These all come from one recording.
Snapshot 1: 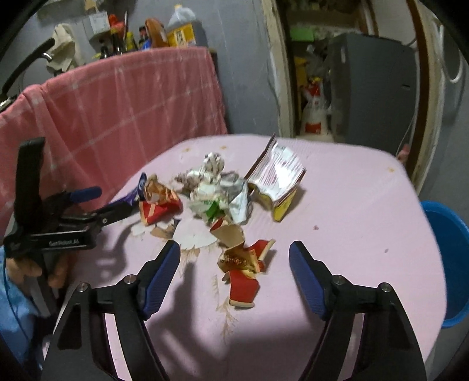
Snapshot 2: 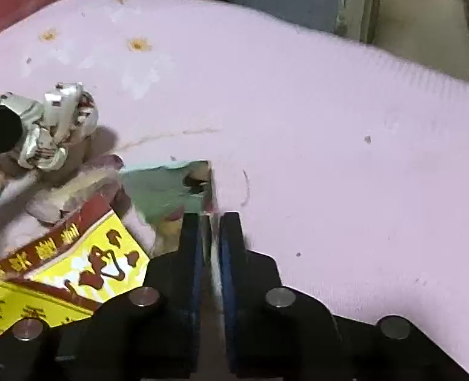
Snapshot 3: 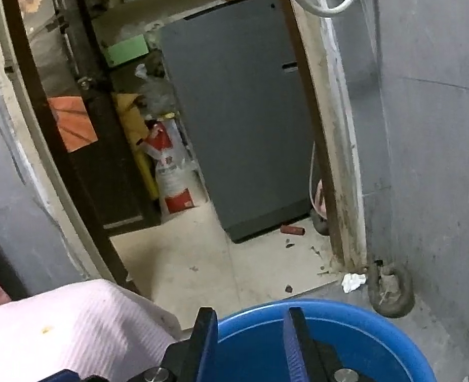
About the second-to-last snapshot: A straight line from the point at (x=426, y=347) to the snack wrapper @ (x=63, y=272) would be 4.2 inches long.
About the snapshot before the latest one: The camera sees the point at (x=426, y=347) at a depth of 2.7 inches.
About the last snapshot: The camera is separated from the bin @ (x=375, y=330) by 9.5 inches.
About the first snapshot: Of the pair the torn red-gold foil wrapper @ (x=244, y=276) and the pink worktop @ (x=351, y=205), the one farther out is the pink worktop.
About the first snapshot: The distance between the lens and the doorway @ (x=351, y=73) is 25.0 inches.
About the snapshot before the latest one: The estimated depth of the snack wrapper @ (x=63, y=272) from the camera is 4.4 inches.
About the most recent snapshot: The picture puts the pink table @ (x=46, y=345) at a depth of 8.4 inches.
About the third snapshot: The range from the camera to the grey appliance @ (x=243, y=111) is 40.9 inches.
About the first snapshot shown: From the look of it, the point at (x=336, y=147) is 10.2 inches from the camera.
